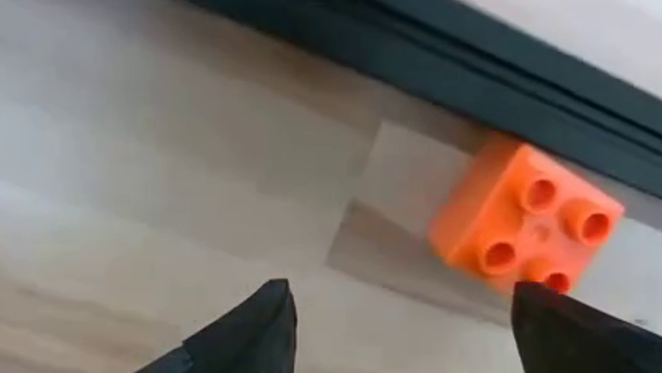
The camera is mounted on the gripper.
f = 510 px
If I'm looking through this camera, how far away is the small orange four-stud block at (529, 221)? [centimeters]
About 12.0 centimeters
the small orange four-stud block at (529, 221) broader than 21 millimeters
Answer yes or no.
Yes
